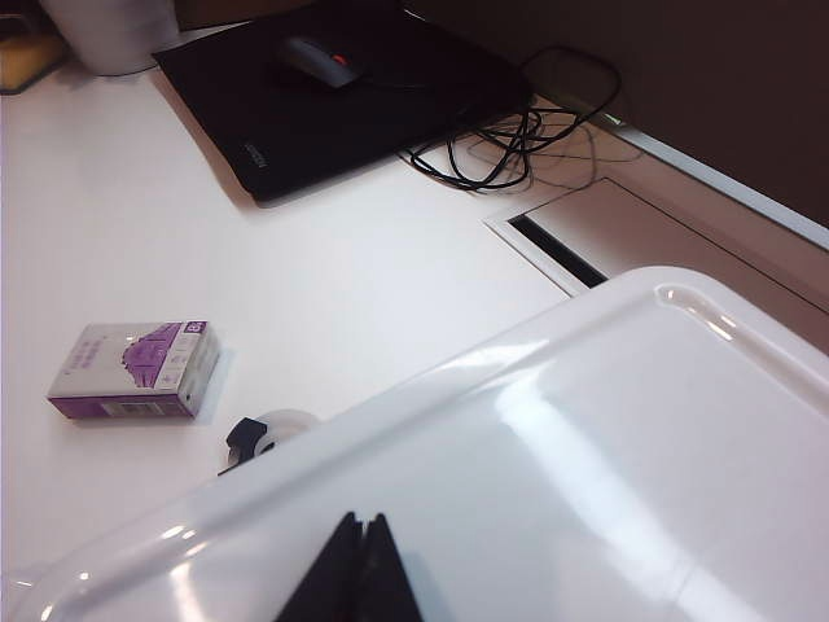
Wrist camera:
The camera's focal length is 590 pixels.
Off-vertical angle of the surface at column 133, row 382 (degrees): 84°
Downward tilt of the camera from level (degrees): 45°
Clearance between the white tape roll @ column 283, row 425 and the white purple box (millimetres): 36 mm
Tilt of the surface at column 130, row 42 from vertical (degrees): 4°
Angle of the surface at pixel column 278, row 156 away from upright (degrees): 87°
